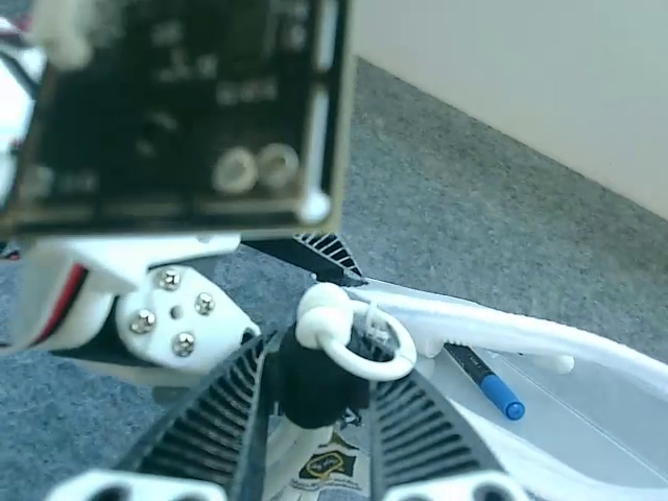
Who is nearer to the camera, point 239,359 or point 479,159?
Answer:
Point 239,359.
How far into the scene is point 563,266, counting from the camera, in inches? Roughly is fine.
Answer:
16 inches.
Does point 519,180 lie farther from the camera than point 599,323? Write 1 for yes and 0 for no.
Answer:
1
Taking 8 inches as the threshold, is point 236,429 beyond it from the camera? Write 1 for yes and 0 for no.
Answer:
0
i need the depth for point 629,257
I need it in inches. Roughly is fine.
Answer:
18 inches.
